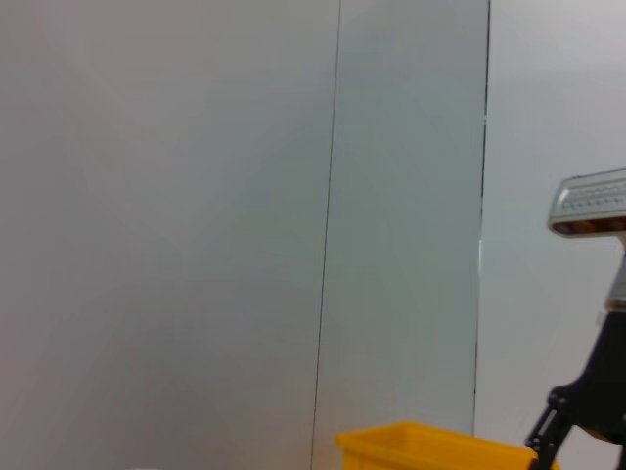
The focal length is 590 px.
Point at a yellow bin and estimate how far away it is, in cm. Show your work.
Position in the image: (381, 455)
Opposite edges: (339, 446), (512, 446)
Size in pixels = 512 - 339 = 173 px
Actual size ≈ 18.9 cm
Distance from the camera = focal length * actual size / size in pixels = 590 * 18.9 / 173 = 64.5 cm
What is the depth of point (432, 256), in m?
0.92
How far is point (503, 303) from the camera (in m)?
1.00
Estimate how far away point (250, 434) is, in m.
0.63
